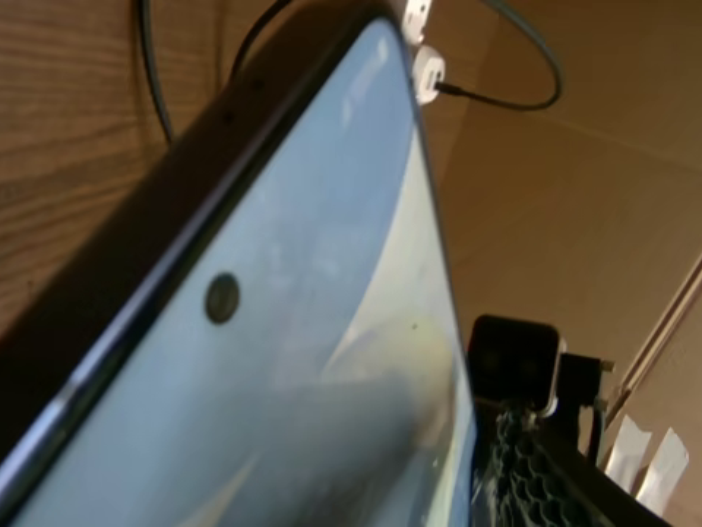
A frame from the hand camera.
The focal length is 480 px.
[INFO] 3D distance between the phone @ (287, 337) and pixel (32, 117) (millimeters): 183
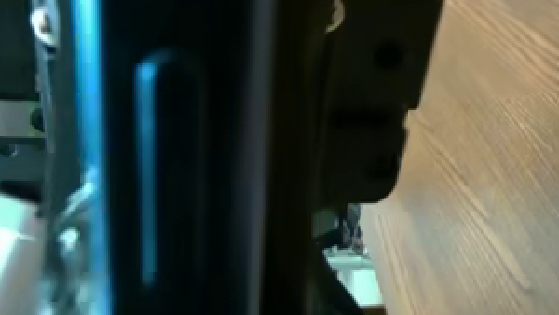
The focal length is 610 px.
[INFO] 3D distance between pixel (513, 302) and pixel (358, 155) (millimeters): 394
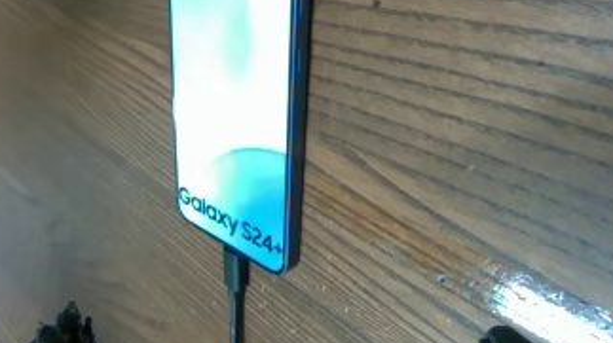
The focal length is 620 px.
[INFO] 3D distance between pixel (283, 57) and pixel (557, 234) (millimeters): 109
